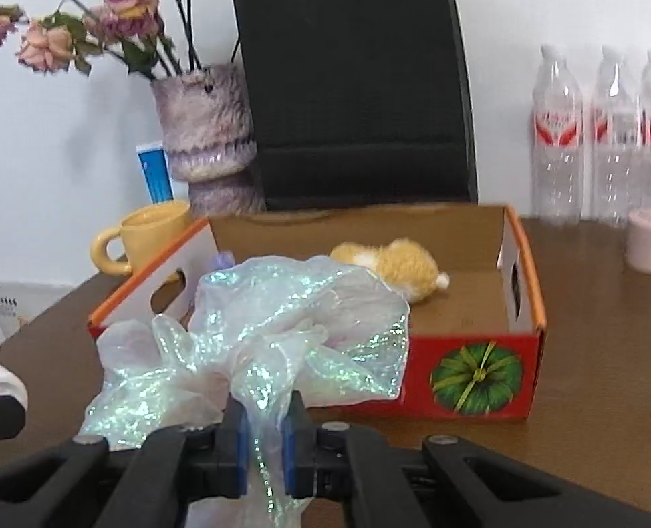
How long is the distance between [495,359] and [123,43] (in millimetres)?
592

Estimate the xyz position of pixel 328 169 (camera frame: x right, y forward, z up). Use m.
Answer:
(0.005, 0.576, 0.110)

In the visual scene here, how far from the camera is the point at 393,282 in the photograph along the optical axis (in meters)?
0.423

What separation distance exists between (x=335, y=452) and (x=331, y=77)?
0.496 meters

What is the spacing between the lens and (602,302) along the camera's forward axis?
0.420 m

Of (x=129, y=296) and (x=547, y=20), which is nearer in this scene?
(x=129, y=296)

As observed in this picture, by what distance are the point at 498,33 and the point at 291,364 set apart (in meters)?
0.576

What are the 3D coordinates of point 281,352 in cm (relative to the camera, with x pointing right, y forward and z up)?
(-1.2, 13.6, -2.5)

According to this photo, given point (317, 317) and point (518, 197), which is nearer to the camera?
point (317, 317)

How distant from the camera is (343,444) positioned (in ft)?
0.308

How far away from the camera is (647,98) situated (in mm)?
486

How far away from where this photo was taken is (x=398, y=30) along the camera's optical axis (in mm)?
475

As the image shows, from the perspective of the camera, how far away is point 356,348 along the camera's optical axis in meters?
0.155

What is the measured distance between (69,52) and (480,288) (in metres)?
0.549

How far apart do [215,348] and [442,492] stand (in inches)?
3.31

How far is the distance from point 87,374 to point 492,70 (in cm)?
58.4

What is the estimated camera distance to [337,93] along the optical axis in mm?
532

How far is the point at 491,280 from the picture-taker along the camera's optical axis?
0.477 m

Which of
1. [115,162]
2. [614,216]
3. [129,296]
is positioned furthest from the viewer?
[115,162]

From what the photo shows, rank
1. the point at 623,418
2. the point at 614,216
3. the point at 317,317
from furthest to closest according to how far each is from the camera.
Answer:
the point at 614,216 > the point at 623,418 > the point at 317,317

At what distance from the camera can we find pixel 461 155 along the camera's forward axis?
1.669ft

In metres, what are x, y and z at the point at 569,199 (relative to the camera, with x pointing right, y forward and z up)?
(0.309, 0.570, 0.082)

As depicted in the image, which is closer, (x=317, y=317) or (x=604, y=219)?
(x=317, y=317)
